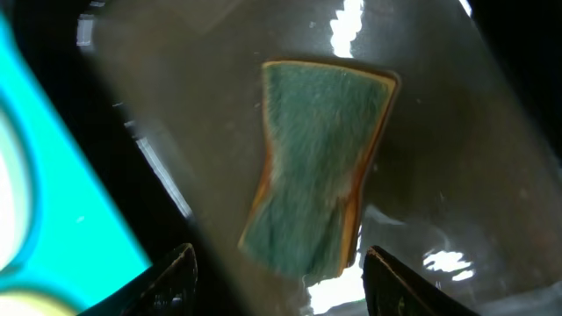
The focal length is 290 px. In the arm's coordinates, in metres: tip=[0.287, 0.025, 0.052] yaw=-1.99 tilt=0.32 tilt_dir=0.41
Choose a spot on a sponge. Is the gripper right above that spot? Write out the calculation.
Sponge: pixel (320, 192)
Spot straight below the gripper: (296, 218)
Offset right in the image ~ 0.010 m
Offset up in the image ~ 0.012 m
Image right, in the arm's axes = (cos(yaw), sin(yaw)) = (cos(-1.99), sin(-1.99)) = (-0.407, -0.913)
Image up, in the arm's axes = (-sin(yaw), cos(yaw)) = (0.913, -0.407)
Move = offset right * image right + offset up * image up = 0.010 * (-0.407, -0.913) + 0.012 * (0.913, -0.407) = (0.007, -0.014) m
Target = tip + move = (0.287, 0.025) + (0.007, -0.014) = (0.294, 0.011) m
Length of the move = sqrt(0.007**2 + (-0.014)**2) = 0.016 m
Lined up (within 0.02 m)? 0.016 < 0.02, so yes
